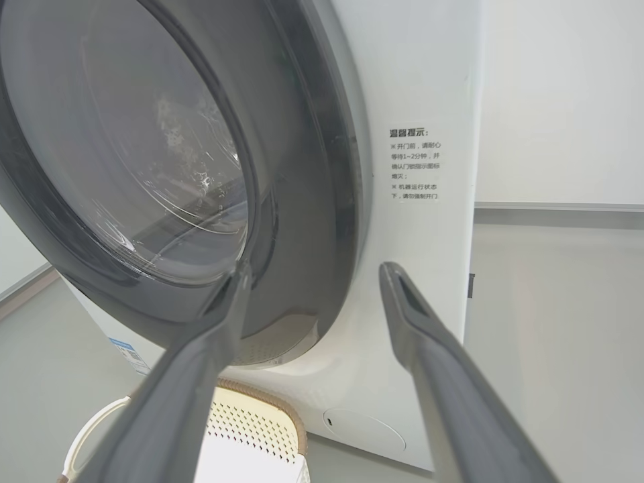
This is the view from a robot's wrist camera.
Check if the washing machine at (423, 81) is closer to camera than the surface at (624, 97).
Yes
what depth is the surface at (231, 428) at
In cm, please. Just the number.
47.9
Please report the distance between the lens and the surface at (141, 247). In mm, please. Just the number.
377
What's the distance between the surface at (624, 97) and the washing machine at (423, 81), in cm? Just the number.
72.8
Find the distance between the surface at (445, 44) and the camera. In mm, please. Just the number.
160
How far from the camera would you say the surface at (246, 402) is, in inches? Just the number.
16.9
